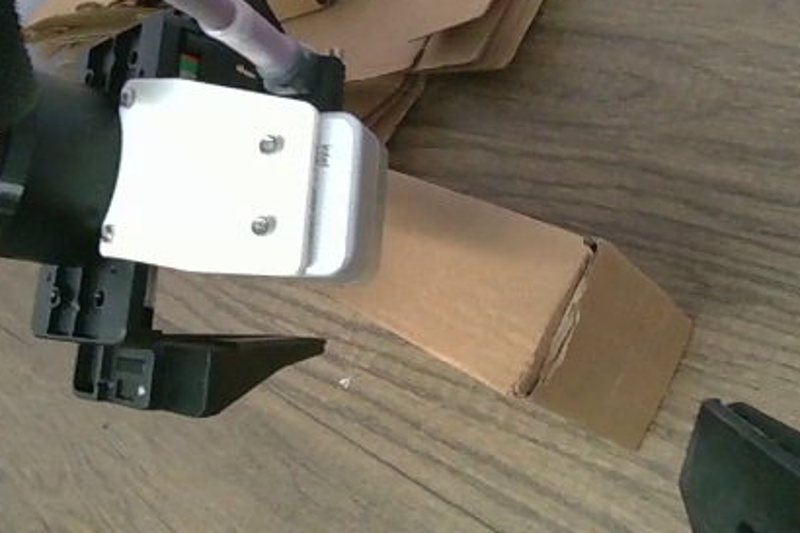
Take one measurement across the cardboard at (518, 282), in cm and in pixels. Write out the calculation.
Real size ≈ 4.9 cm
Edge pixels: (477, 377), (544, 225)
Size in pixels = √((544 − 477)² + (377 − 225)²) = 166 px
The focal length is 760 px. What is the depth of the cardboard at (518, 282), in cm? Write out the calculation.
Distance from the camera = focal length × real size ÷ size in pixels = 760 × 4.9 ÷ 166 = 22.4 cm
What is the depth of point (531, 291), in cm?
22.0
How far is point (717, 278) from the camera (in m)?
0.283
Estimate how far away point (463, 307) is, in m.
0.231
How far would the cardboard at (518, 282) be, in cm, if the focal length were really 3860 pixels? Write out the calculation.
Distance from the camera = focal length × real size ÷ size in pixels = 3860 × 4.9 ÷ 166 = 113.9 cm
